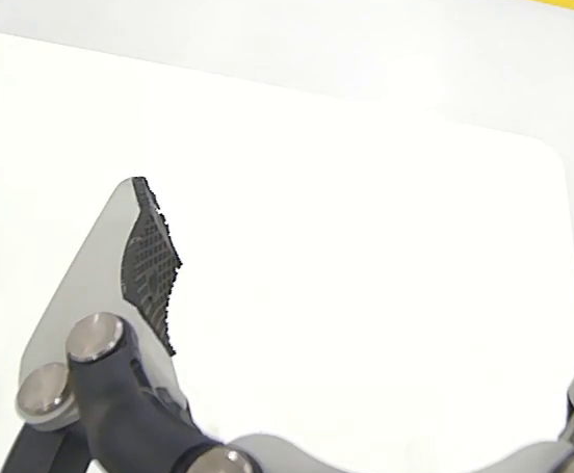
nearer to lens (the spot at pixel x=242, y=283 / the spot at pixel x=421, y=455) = the spot at pixel x=421, y=455
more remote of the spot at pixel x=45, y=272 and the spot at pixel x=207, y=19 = the spot at pixel x=207, y=19
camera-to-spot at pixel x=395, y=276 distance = 34.0 cm
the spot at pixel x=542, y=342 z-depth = 30.5 cm
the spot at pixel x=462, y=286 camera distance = 33.1 cm
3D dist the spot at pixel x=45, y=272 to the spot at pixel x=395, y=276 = 21.8 cm
